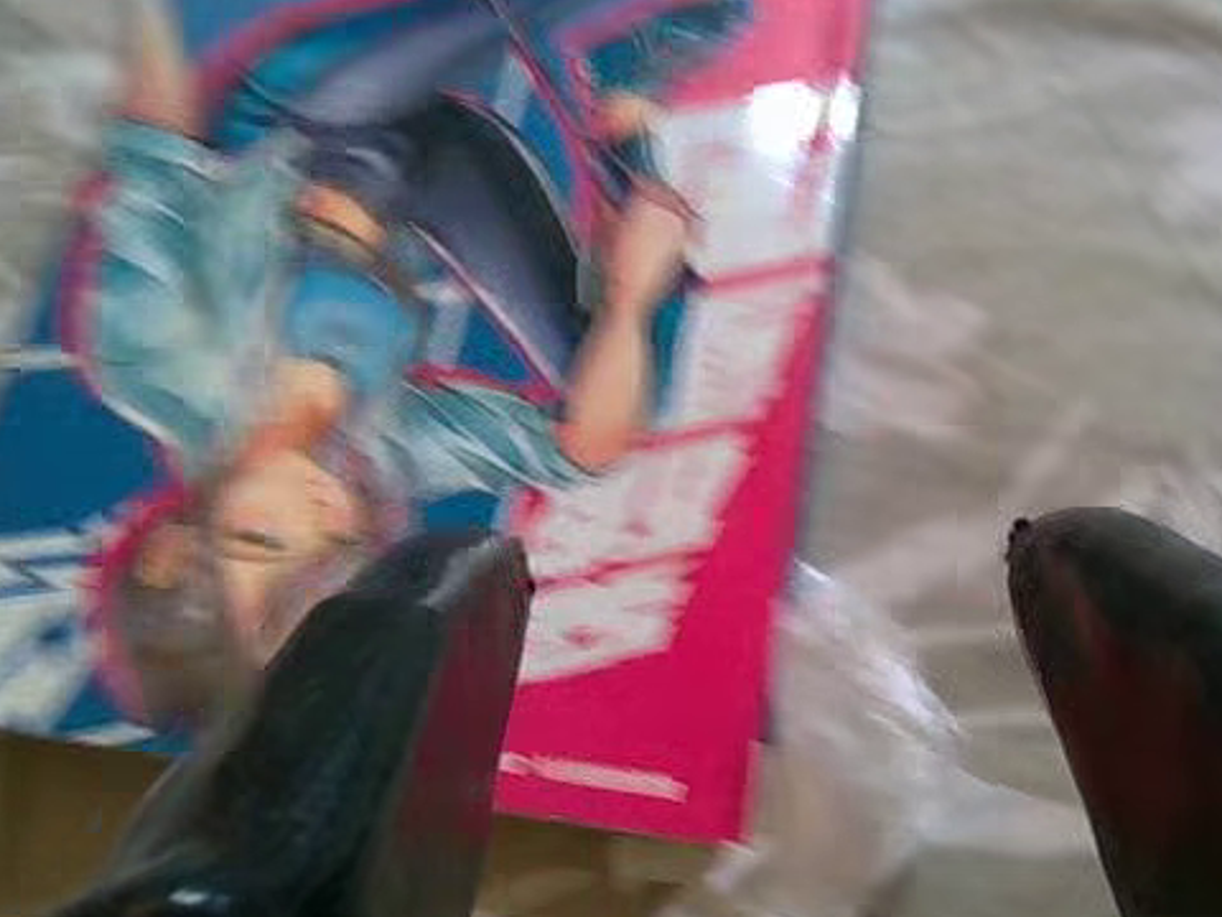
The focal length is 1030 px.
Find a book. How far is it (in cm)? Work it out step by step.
Position in the image: (451, 230)
Endpoints: (46, 273), (810, 394)
Apparent span = √((810 - 46)² + (394 - 273)²) = 774 px
Physical span ≈ 14.5 cm
Distance = focal length · physical span / apparent span = 1030 · 14.5 / 774 = 19.3 cm
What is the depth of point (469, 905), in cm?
8.0
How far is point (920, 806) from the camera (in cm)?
16.9
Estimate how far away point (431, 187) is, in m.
0.197
